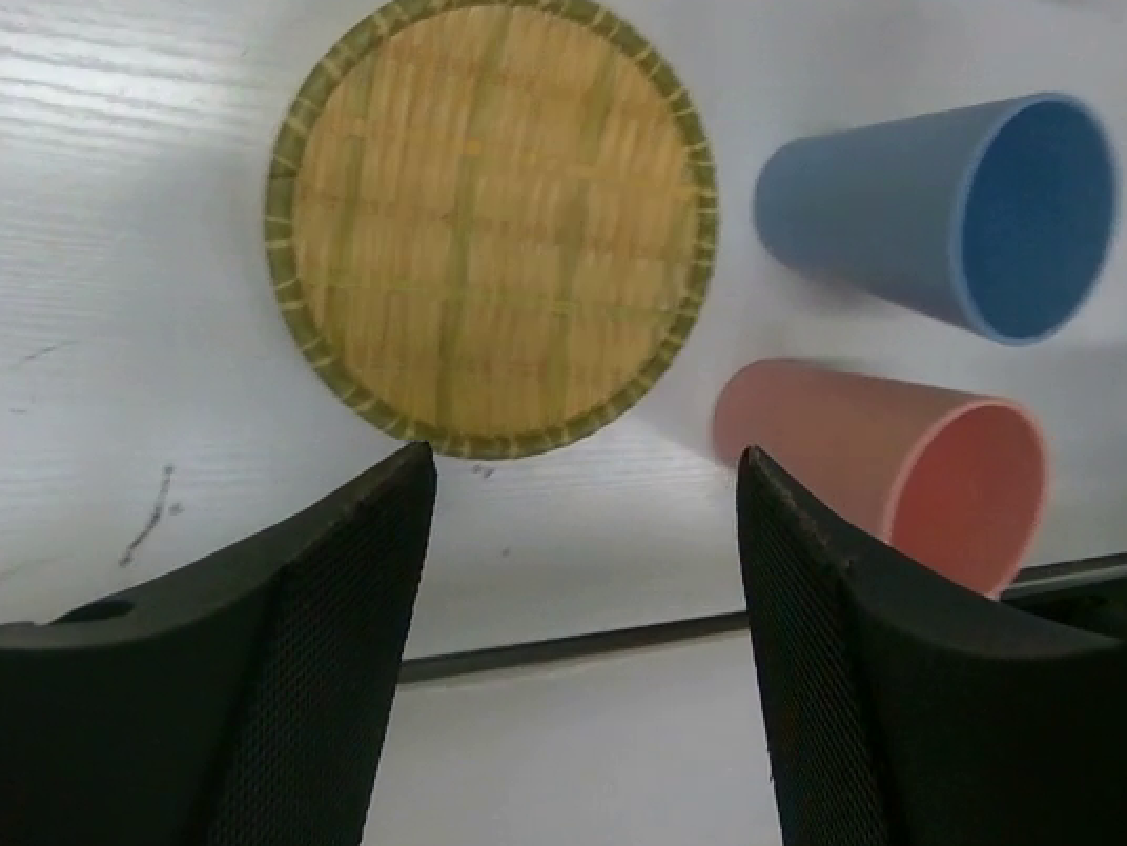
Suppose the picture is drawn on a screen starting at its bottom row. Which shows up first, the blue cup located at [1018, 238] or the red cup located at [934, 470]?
the red cup
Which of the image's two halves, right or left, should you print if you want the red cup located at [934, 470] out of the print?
left
